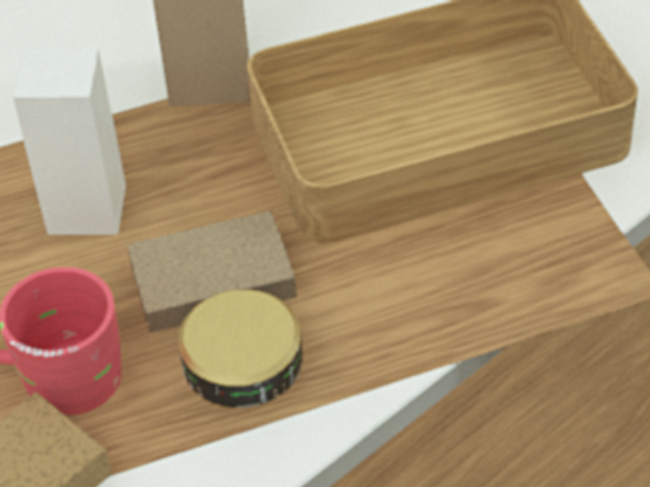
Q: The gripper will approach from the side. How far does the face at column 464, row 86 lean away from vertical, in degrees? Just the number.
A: 90
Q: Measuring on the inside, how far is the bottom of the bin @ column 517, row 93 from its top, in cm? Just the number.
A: 5.8
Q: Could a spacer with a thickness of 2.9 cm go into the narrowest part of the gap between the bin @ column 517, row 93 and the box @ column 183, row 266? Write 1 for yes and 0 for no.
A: 0
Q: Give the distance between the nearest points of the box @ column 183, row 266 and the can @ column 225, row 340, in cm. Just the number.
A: 0.4
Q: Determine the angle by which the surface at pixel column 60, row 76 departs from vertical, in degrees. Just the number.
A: 90
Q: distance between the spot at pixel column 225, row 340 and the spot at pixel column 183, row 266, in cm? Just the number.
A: 8.7
